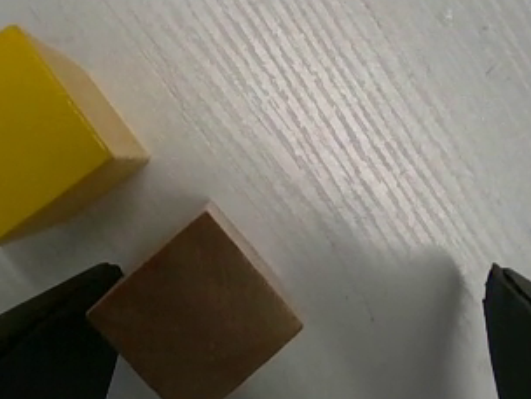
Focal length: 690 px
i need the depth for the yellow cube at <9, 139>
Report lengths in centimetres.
~9.9 centimetres

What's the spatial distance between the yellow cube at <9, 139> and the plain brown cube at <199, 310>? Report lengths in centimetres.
~3.7 centimetres

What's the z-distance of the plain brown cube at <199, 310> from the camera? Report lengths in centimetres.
~10.4 centimetres

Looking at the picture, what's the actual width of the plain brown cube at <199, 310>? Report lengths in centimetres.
~2.5 centimetres

